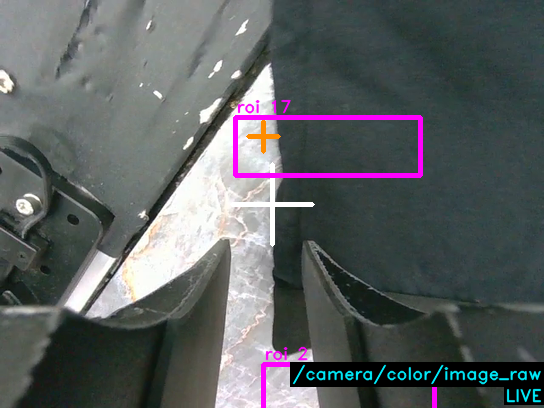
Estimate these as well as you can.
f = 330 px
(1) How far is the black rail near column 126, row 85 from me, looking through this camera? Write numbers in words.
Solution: one hundred thirty-seven millimetres
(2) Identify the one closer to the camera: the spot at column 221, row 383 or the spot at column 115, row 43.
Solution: the spot at column 115, row 43
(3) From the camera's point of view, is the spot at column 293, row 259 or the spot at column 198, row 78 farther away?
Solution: the spot at column 293, row 259
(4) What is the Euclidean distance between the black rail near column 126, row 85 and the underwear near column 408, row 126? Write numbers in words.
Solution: one hundred seventeen millimetres
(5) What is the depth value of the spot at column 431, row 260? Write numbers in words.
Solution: one hundred fifty-eight millimetres
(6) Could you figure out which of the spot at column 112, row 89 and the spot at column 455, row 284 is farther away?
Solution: the spot at column 455, row 284
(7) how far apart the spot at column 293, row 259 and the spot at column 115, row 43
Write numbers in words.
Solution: one hundred twenty-two millimetres
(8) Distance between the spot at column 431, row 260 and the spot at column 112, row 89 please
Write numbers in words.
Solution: one hundred sixty-three millimetres
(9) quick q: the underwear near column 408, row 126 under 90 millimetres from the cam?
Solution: nope
